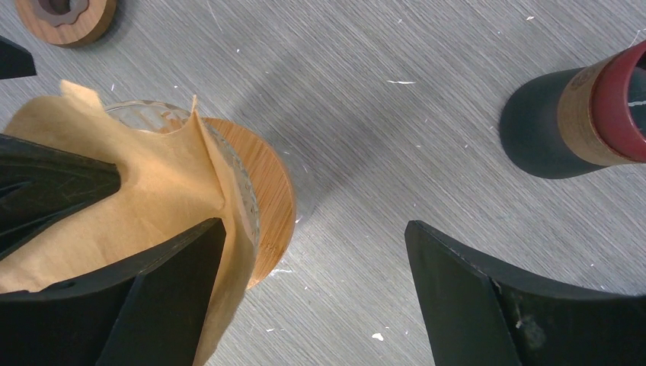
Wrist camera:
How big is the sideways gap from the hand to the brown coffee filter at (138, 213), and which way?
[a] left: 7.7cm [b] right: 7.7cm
[a] left: 7.7cm
